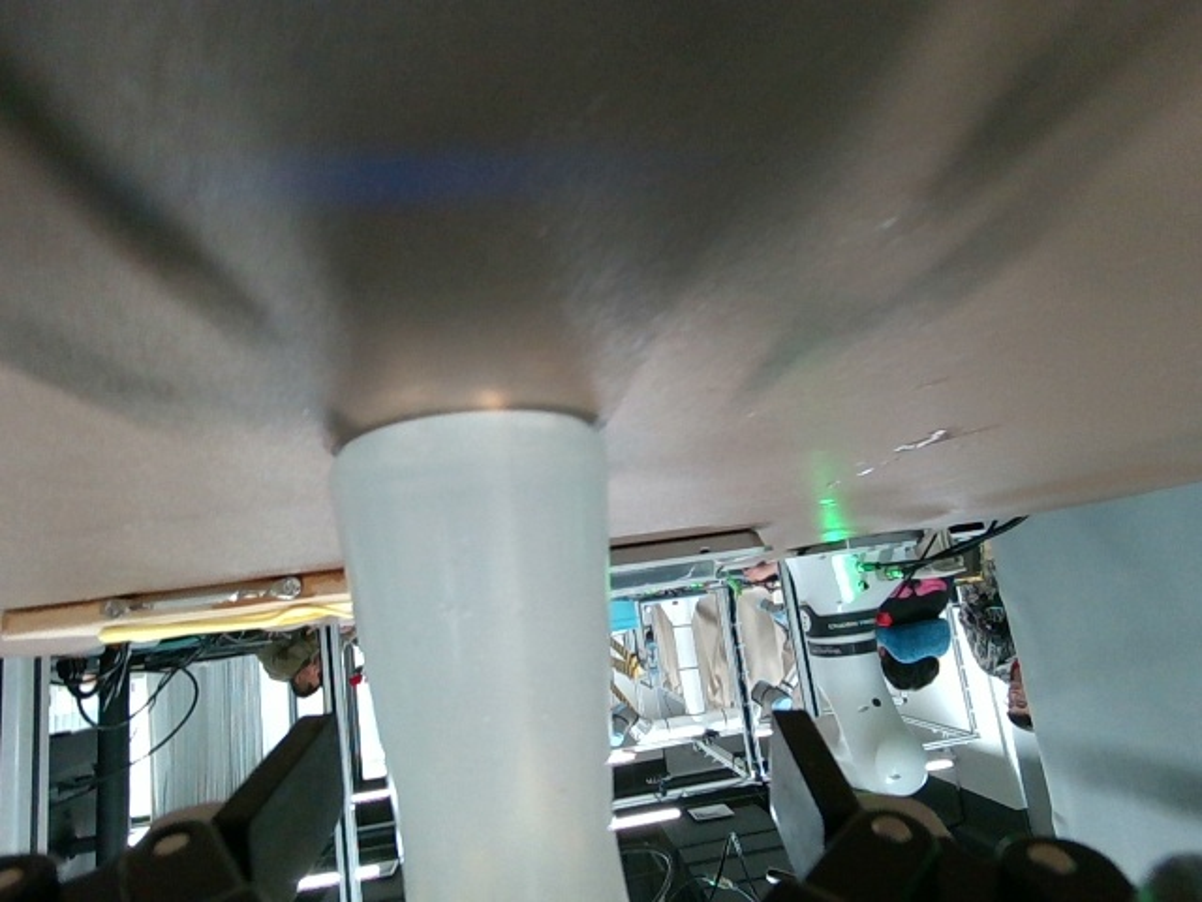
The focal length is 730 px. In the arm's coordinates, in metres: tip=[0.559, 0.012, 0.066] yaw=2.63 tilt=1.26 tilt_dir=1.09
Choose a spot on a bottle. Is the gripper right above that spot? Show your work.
Bottle: pixel (479, 639)
Going straight down, the gripper lands at: (527, 419)
Gap right in the image ~ -0.014 m
Gap up in the image ~ 0.011 m, after correcting for the viewing angle (in raw pixels, the point is below the landing spot)
Image right, in the arm's axes = (cos(yaw), sin(yaw)) = (cos(2.63), sin(2.63)) = (-0.872, 0.490)
Image up, in the arm's axes = (-sin(yaw), cos(yaw)) = (-0.490, -0.872)
Move = gap right * image right + gap up * image up = -0.014 * (-0.872, 0.490) + 0.011 * (-0.490, -0.872) = (0.007, -0.016) m
New position = tip + move = (0.559, 0.012) + (0.007, -0.016) = (0.566, -0.004) m
Distance to move = sqrt(0.007**2 + (-0.016)**2) = 0.017 m
Lined up (within 0.02 m)? 0.017 < 0.02, so yes
